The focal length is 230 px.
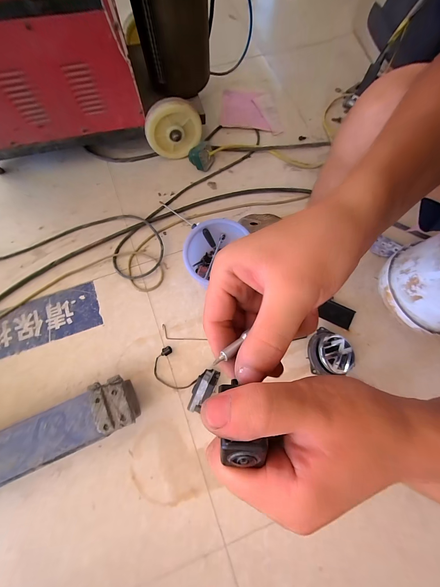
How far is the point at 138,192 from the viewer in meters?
0.851

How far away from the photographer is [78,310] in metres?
0.728

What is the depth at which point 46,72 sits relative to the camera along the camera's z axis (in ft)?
1.966

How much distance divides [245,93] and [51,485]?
1533mm

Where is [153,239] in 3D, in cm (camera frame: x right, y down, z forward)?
(-22.8, -18.5, 79.7)

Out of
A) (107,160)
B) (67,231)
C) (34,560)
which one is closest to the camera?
(34,560)

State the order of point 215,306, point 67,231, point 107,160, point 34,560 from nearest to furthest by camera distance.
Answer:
point 215,306, point 34,560, point 67,231, point 107,160

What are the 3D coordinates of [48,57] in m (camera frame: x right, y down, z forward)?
(-0.423, -0.580, 0.572)

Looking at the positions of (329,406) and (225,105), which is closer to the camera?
(329,406)

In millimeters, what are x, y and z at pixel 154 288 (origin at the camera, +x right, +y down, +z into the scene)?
(-212, -15, 750)

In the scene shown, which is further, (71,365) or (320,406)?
(71,365)

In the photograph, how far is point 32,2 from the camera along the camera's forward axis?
0.502 meters

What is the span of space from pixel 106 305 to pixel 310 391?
745 millimetres

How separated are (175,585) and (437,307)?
3.066 ft

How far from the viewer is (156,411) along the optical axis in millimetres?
656

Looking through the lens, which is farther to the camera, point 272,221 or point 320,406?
point 272,221

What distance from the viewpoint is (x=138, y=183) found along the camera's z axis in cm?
86.2

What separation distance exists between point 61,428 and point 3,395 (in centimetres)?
24.6

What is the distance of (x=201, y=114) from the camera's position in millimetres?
825

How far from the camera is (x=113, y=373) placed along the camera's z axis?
678mm

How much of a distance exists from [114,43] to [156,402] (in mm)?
944

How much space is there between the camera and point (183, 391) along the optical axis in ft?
2.151

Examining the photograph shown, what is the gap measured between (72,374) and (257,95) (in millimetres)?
1271
